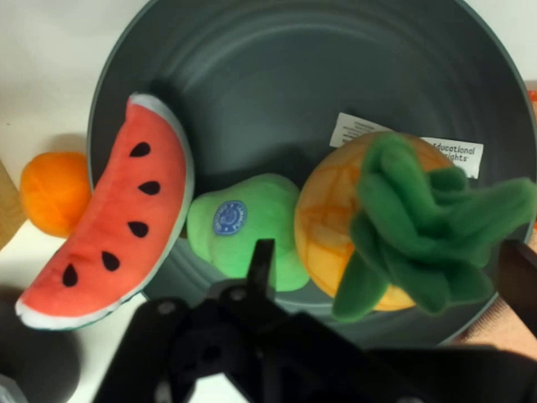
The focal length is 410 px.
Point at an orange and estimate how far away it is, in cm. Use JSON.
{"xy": [56, 193], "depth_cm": 24.4}
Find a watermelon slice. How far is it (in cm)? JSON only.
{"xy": [123, 224], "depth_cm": 21.7}
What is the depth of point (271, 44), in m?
0.223
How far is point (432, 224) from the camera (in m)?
0.124
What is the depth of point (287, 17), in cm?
21.3
